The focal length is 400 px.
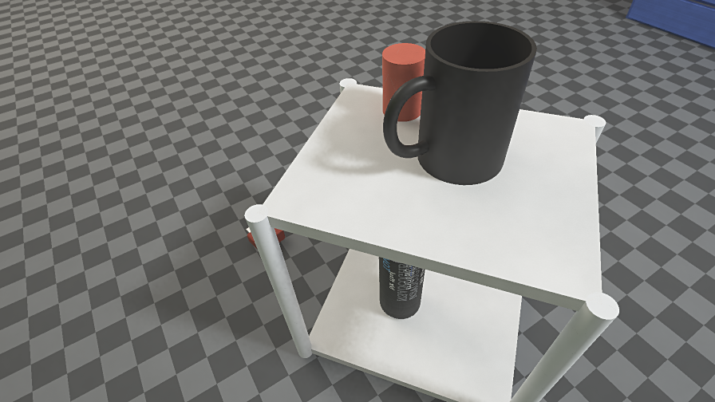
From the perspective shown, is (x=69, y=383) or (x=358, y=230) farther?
(x=69, y=383)

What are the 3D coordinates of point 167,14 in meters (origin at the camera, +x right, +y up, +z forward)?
(-0.592, 0.580, 1.245)

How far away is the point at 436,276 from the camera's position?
0.548 meters

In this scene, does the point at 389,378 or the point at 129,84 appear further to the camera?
the point at 129,84

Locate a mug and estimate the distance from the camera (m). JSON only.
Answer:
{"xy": [465, 100], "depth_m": 0.262}

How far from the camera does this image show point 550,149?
1.117 ft

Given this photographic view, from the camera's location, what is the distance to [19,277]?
597 millimetres

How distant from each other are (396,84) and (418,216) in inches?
4.95

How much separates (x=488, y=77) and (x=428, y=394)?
0.362 meters

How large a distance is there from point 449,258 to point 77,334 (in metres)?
0.524

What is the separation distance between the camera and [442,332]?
1.619 feet

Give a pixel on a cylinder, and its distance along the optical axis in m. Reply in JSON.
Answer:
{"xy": [399, 72], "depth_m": 0.340}

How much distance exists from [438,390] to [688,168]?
0.591 metres

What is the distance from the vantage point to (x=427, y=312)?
0.512 metres

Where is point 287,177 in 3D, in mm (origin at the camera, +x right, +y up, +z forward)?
(-58, 20, 333)

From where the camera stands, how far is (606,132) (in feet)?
2.482

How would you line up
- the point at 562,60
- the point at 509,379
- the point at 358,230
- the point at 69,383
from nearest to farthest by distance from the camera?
the point at 358,230 → the point at 509,379 → the point at 69,383 → the point at 562,60

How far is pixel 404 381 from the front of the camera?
1.496 ft

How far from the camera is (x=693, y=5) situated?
3.055 ft
